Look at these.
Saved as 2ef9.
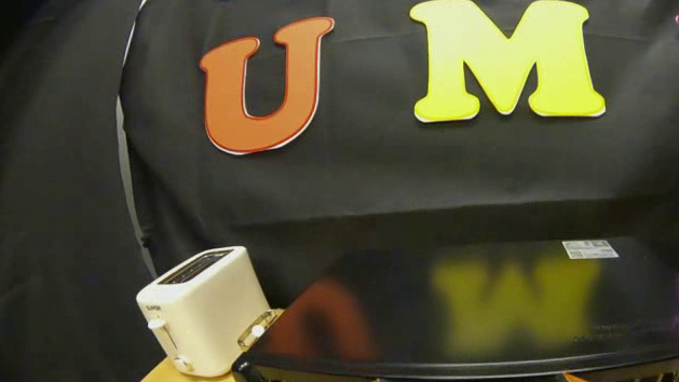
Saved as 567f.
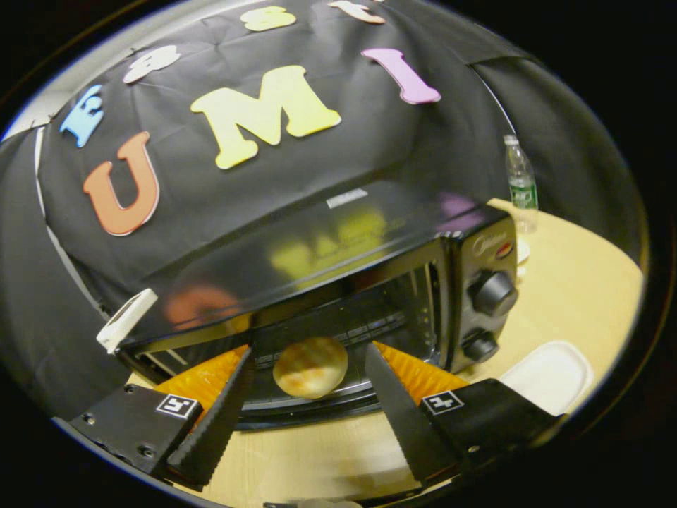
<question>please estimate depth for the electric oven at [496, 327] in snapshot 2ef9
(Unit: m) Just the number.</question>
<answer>0.162</answer>
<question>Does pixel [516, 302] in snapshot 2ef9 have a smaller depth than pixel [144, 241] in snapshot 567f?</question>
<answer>Yes.</answer>
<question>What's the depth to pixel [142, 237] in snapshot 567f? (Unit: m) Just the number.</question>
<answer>0.443</answer>
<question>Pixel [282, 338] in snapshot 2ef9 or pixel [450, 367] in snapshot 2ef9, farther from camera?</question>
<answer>pixel [282, 338] in snapshot 2ef9</answer>
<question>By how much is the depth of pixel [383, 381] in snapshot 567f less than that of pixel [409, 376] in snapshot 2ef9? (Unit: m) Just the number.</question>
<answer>0.028</answer>
